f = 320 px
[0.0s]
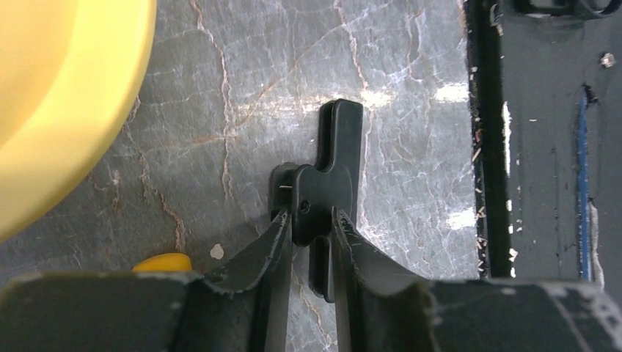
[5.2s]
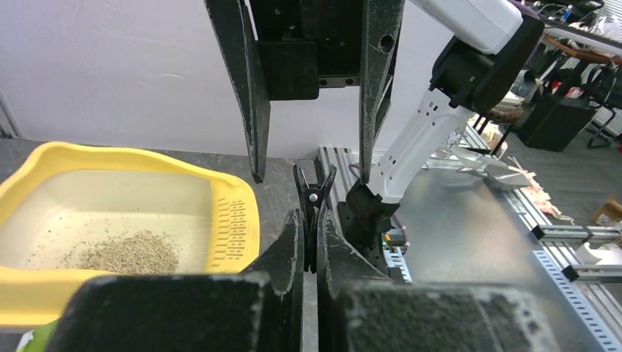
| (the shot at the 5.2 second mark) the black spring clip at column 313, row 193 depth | 17 cm |
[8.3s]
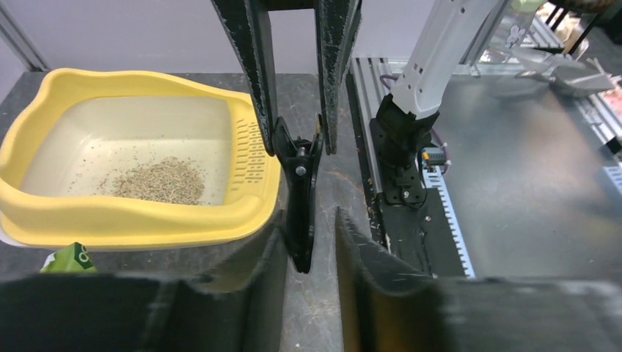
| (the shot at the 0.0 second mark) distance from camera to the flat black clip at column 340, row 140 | 15 cm |
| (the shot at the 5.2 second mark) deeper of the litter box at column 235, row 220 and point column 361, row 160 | the litter box at column 235, row 220 |
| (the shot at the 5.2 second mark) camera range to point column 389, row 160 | 53 cm |
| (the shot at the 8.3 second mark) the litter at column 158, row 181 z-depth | 53 cm |
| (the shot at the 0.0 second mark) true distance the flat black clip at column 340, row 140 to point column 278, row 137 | 3 cm |
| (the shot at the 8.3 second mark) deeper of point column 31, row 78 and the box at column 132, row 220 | point column 31, row 78 |
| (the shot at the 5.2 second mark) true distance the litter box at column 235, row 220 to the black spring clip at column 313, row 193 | 39 cm |
